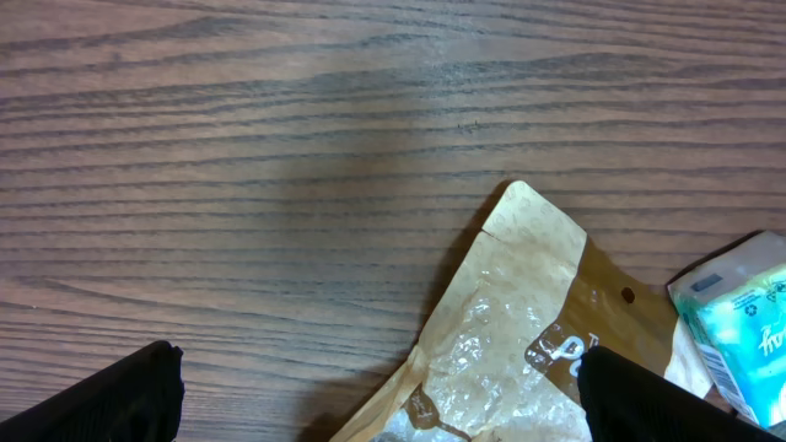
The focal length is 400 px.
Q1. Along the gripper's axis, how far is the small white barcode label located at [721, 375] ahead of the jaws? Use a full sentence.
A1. Depth-wise, along the approach, the small white barcode label located at [721, 375] lies in front of the fingers by 6.6 cm.

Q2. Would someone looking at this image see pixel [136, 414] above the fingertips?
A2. No.

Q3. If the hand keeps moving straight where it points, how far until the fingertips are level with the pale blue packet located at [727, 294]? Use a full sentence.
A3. For the fingertips to be even with the pale blue packet located at [727, 294], the arm must advance 6.6 cm.

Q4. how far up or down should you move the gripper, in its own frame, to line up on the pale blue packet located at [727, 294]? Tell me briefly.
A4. Move the gripper 2.6 cm down.

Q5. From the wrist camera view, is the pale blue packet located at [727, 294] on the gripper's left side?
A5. no

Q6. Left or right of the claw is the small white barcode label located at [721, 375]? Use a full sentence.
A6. From the hand's current position, the small white barcode label located at [721, 375] is to the right.

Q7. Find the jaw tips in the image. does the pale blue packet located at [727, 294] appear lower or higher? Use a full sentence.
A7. The pale blue packet located at [727, 294] is higher in the image.

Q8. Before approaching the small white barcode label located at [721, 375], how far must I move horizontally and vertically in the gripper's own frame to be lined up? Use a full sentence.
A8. Move the gripper 15.4 cm to the right and 7.0 cm down.

